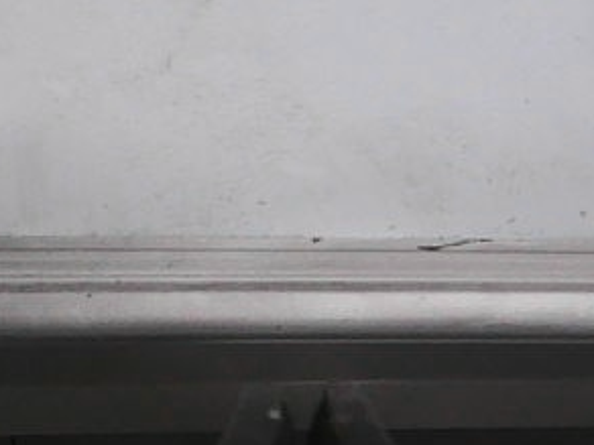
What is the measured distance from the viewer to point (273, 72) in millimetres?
202

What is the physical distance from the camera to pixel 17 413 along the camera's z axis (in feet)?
0.67

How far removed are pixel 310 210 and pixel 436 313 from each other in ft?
0.11

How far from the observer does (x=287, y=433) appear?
0.10 m

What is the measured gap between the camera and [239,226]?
0.20 meters

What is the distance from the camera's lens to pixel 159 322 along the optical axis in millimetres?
198

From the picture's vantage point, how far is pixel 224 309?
20.0 cm

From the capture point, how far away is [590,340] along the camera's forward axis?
207 mm

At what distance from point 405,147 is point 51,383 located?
0.278ft

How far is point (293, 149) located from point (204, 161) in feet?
0.06

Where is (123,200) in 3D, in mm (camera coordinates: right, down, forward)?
(-35, -4, 199)

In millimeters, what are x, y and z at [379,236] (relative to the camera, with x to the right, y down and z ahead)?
(17, 3, 205)

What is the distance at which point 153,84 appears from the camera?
199 mm

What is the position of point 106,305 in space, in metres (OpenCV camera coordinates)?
(-0.037, 0.016, 0.197)

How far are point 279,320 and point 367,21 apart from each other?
0.06 m

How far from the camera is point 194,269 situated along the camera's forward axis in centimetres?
20.1

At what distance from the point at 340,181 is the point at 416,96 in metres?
0.02

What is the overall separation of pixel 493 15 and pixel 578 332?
0.07 meters
